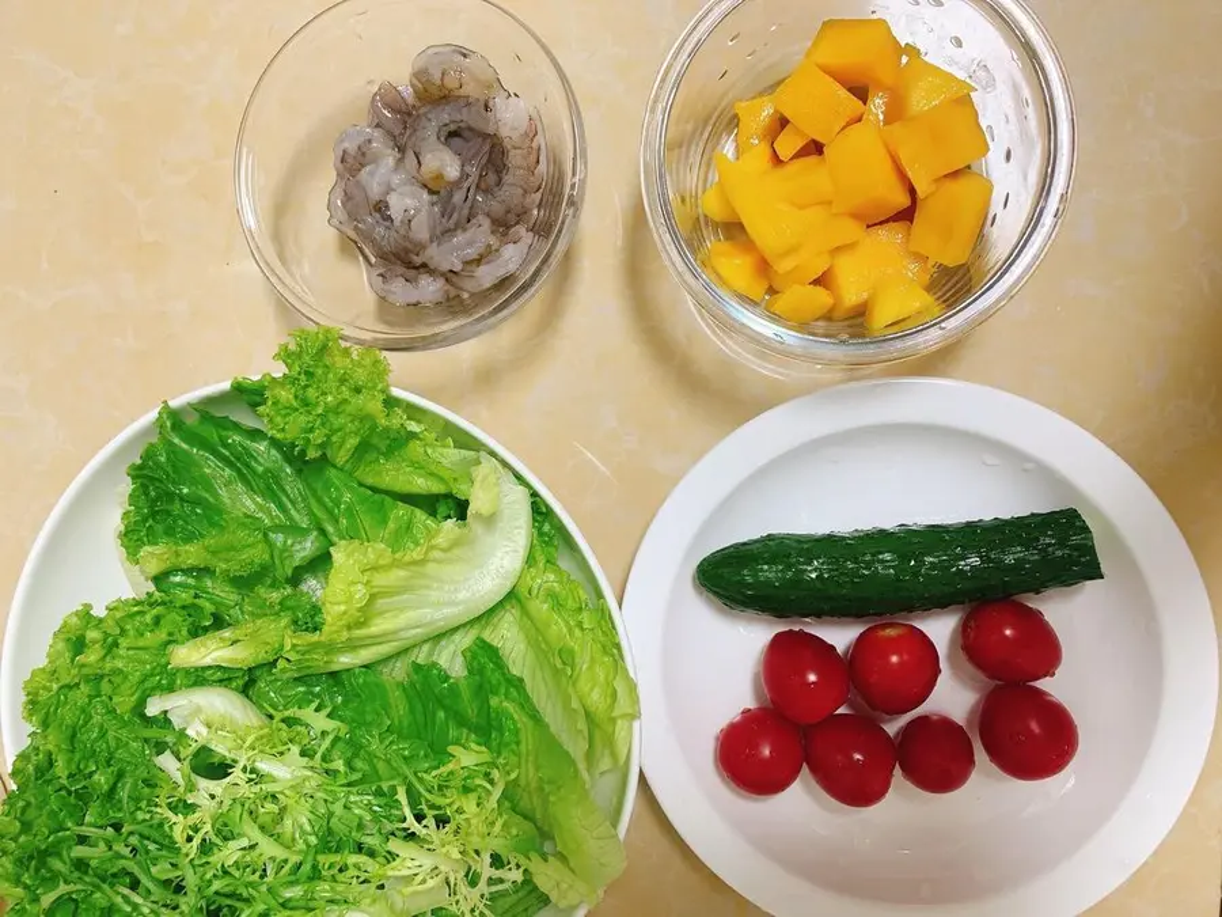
> Grasp planning: width of the red cherry tomato at (1027, 731)? Roughly is fine.
about 30 millimeters
> Find the distance between the green cucumber at (903, 567) and the yellow mango chunk at (765, 212). Roughly is fine.
about 127 millimeters
> will need to grip the green cucumber at (903, 567), how wide is it
Roughly is fine.
about 28 millimeters
> How much distance separates the camera from the yellow mango chunk at (765, 212)? Roughly is fine.
about 496 millimeters
> What's the real length of the yellow mango chunk at (765, 212), longest dimension? Roughly is fine.
about 41 millimeters
> Along whichever side is longest, how long is the green cucumber at (903, 567)? Roughly is fine.
about 131 millimeters
> Jaw opening for the cherry tomato at (1010, 641)? Roughly is fine.
about 27 millimeters
> Range to the cherry tomato at (1010, 641)? Roughly is fine.
about 531 millimeters
